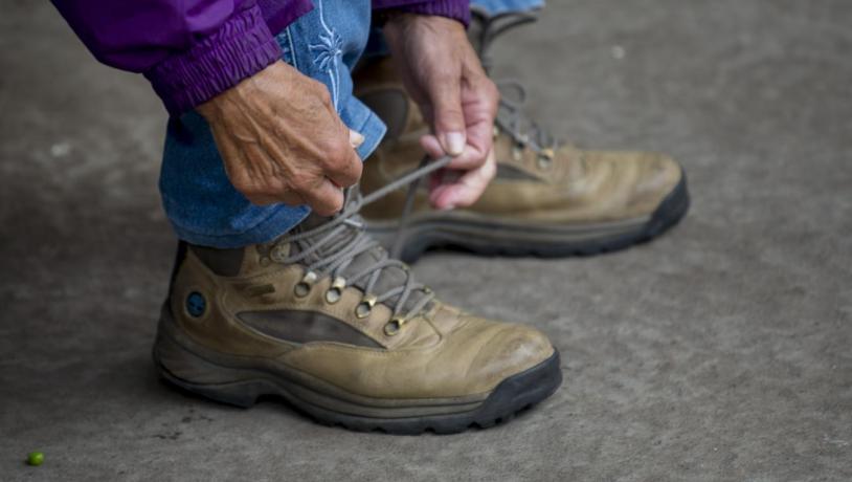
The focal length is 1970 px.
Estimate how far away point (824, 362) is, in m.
1.44
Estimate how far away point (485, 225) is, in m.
1.67
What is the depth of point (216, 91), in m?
1.24
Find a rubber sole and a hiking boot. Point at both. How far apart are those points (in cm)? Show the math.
Rubber sole: pixel (322, 413), depth: about 140.3 cm
Hiking boot: pixel (342, 335), depth: about 139.9 cm
Difference in the image plane: about 5.7 cm
Depth difference = 140.3 - 139.9 = 0.4 cm
Straight-line distance = sqrt(difference in the image plane^2 + depth difference^2) = sqrt(5.7^2 + 0.4^2) = 5.7 cm
